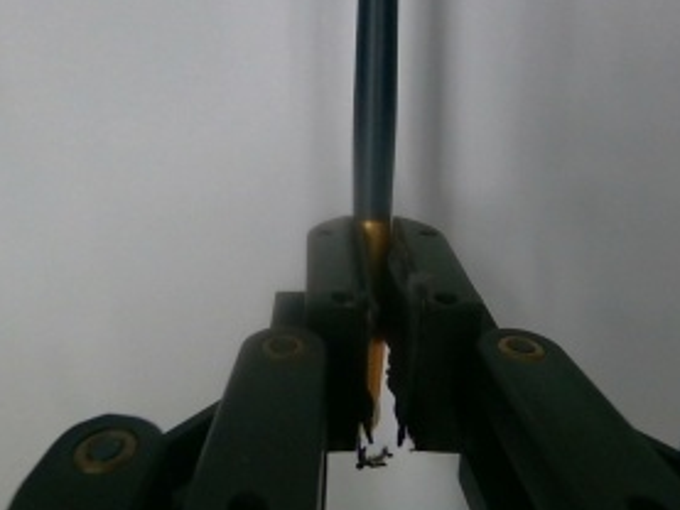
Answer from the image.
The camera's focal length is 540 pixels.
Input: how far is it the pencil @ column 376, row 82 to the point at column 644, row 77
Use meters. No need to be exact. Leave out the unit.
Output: 0.09
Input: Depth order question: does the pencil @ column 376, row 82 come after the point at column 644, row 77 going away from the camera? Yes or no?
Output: No.
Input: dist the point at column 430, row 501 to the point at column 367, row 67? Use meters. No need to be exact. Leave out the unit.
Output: 0.12
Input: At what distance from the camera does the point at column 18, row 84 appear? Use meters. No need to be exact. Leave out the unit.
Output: 0.14
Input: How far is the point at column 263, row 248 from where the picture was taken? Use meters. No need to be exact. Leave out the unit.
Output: 0.14
